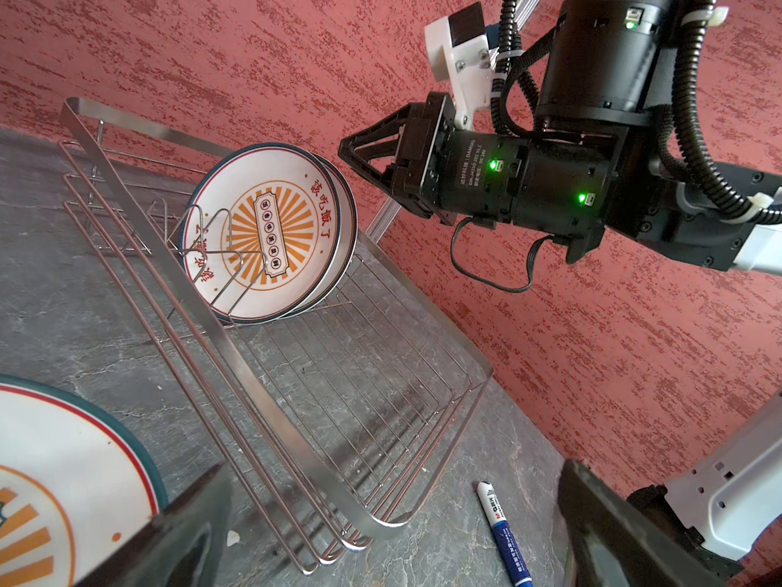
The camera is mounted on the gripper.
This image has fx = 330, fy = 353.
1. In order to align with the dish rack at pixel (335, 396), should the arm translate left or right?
left
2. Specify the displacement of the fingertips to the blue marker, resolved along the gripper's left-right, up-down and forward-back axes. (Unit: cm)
right 12.3 cm / down 29.8 cm / forward 14.8 cm
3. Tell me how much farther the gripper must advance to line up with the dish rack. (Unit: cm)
approx. 22.8 cm
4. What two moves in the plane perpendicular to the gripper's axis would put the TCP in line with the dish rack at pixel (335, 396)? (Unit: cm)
left 6.5 cm / down 18.2 cm
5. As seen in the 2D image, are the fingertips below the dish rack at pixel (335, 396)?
yes
